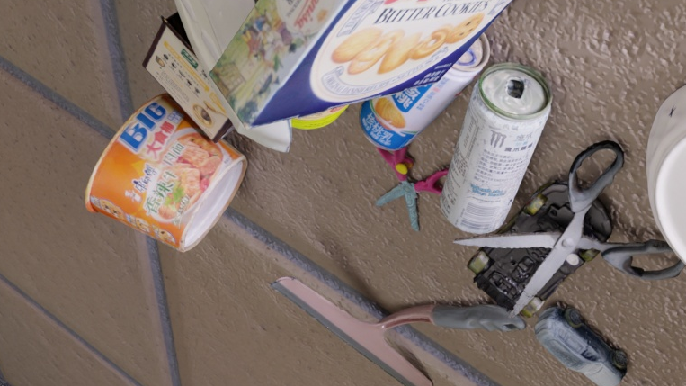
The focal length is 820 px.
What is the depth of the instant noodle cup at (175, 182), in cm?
89.0
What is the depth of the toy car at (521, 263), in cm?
68.2
